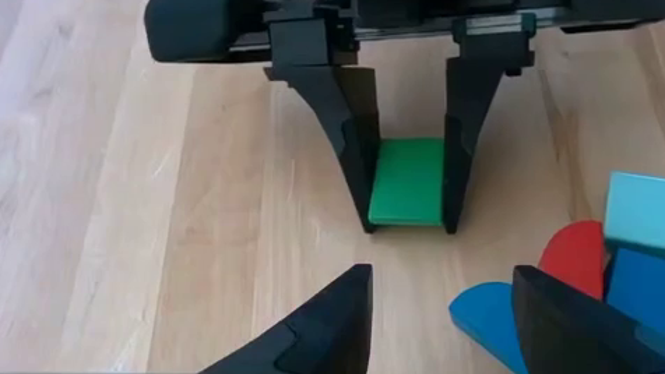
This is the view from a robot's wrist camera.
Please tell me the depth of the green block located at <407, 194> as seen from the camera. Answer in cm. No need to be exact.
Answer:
Approx. 18cm.
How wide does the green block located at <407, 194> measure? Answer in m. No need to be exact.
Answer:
Approx. 0.03m.
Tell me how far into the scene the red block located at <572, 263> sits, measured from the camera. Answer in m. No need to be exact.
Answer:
Approx. 0.16m.
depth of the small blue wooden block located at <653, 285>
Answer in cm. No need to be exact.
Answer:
Approx. 16cm.
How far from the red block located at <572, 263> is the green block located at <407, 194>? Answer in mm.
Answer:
Approx. 68mm.
